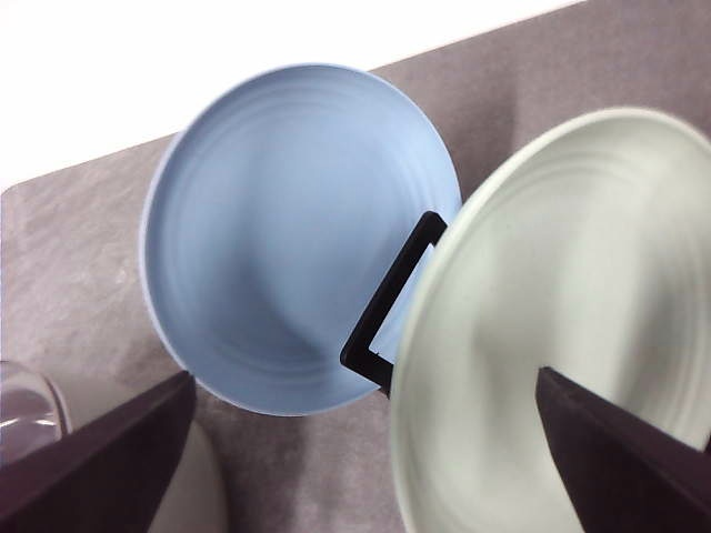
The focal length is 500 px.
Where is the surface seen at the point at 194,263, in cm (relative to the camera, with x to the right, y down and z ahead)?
(-8.9, -0.1, 26.4)

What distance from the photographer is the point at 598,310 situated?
221mm

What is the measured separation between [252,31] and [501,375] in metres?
0.44

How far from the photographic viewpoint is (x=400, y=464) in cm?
15.4

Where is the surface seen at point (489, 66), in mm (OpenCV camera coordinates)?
(106, -170, 432)

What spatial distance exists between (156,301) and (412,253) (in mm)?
143

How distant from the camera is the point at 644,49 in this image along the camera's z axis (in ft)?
1.20

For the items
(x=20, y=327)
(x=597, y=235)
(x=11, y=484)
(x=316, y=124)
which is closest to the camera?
(x=11, y=484)

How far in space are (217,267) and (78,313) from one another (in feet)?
1.28

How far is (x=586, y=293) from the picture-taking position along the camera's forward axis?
21.7cm

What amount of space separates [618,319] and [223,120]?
0.21m

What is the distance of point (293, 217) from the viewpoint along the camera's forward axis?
0.30 m

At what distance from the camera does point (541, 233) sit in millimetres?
194

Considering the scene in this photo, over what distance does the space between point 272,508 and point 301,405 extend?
0.10 m

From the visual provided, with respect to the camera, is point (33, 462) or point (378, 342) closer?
point (33, 462)

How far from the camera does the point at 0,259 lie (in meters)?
0.73

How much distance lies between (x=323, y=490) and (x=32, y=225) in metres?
0.63

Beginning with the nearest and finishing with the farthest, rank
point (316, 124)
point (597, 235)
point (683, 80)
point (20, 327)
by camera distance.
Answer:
1. point (597, 235)
2. point (316, 124)
3. point (683, 80)
4. point (20, 327)

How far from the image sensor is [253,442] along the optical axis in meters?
0.38

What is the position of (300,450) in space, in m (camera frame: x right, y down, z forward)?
(-0.046, 0.133, 0.361)

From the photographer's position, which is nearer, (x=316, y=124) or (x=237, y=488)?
(x=316, y=124)

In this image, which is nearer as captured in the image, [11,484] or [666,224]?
[11,484]

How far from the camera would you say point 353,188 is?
1.032ft
